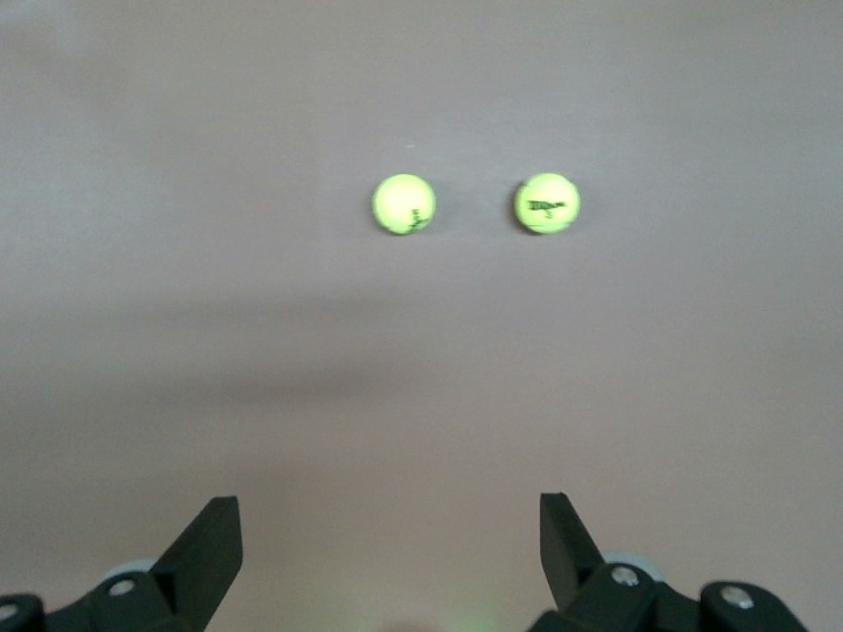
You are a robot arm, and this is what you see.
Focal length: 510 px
> 3cm: is the tennis ball at (405, 200) wider than that? Reply YES or NO.
YES
> The tennis ball at (405, 200) is how far from the camera? A rough figure will do.
57cm
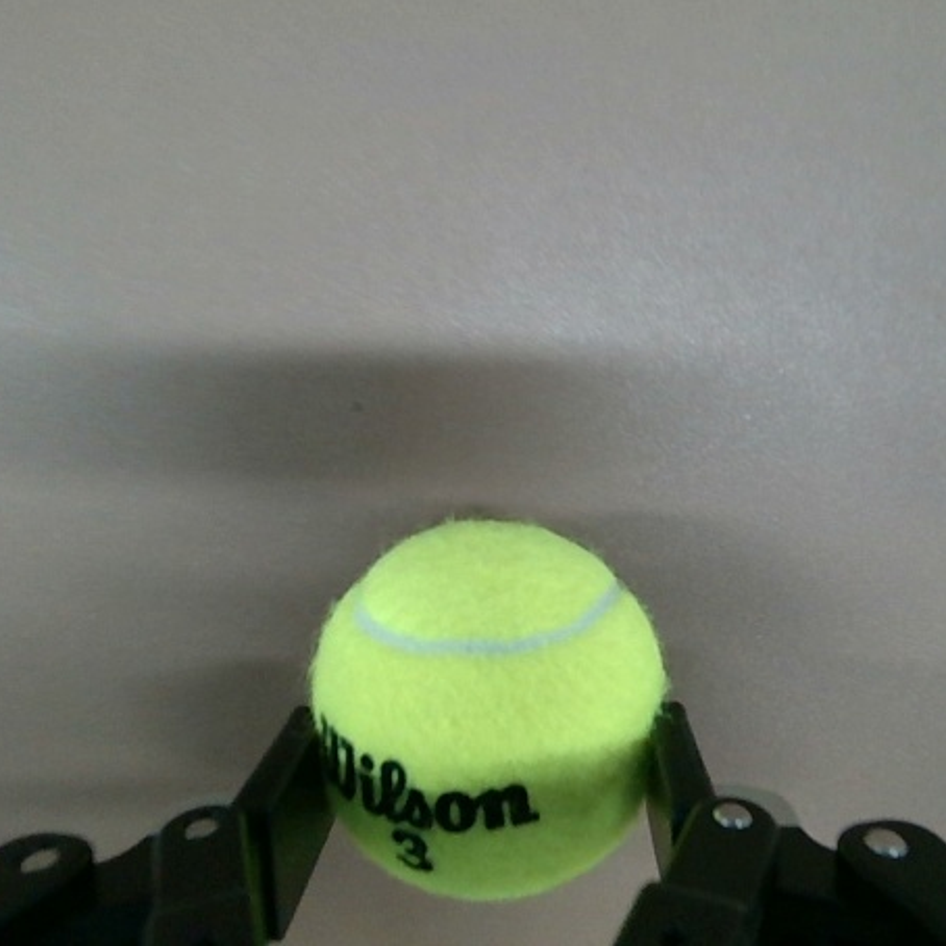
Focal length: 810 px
> The tennis ball is how far from the camera? A rough figure will do.
12cm
